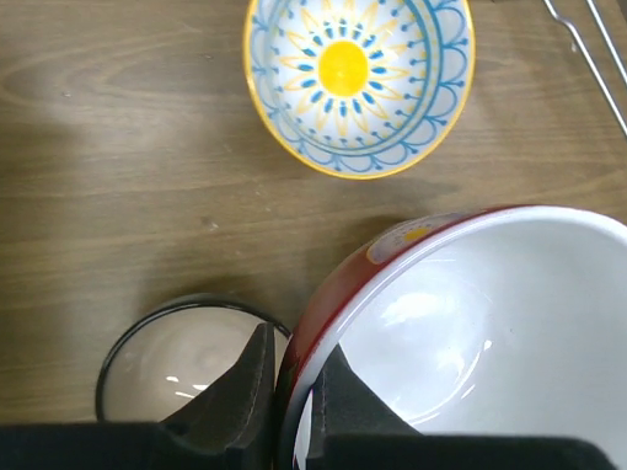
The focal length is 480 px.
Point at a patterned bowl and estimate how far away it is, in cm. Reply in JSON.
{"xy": [360, 63], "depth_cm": 28.5}
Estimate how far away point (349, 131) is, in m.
0.289
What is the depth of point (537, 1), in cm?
31.8
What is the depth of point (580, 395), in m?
0.157
